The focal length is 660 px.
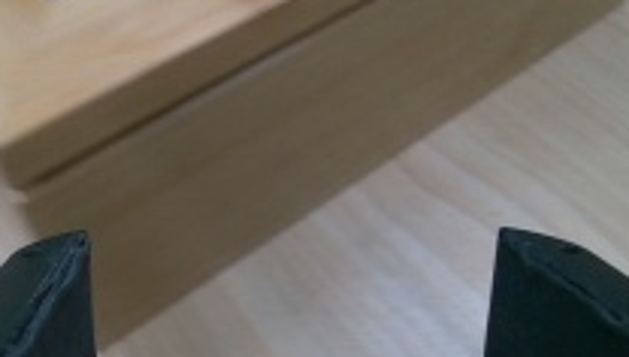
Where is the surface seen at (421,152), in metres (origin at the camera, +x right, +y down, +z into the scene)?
(0.033, -0.008, 0.214)

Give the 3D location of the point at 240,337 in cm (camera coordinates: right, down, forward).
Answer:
(-2.0, 4.2, 17.2)

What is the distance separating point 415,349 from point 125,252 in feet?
0.271

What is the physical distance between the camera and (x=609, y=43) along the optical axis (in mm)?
250

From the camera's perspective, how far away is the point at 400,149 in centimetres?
21.1

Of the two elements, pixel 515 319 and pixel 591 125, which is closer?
pixel 515 319

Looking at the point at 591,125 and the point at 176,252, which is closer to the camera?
the point at 176,252

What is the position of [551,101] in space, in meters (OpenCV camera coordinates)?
(0.078, -0.025, 0.232)

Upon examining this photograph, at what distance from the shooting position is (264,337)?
0.173 meters

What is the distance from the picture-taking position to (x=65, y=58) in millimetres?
105

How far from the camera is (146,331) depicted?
171 millimetres

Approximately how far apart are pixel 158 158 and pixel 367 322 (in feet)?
0.270

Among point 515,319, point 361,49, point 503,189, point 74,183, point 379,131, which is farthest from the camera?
point 503,189

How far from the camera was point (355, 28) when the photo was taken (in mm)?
142

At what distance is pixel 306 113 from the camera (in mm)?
153

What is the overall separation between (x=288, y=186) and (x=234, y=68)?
0.187 ft

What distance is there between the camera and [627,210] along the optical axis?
21.0 centimetres

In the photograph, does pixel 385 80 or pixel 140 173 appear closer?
pixel 140 173

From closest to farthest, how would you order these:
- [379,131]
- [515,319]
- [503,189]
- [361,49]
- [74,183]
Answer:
[515,319]
[74,183]
[361,49]
[379,131]
[503,189]

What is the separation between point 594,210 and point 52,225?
160 millimetres

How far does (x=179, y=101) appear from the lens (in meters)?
0.117

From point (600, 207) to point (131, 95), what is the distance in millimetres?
155

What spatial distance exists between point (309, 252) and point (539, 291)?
0.107m
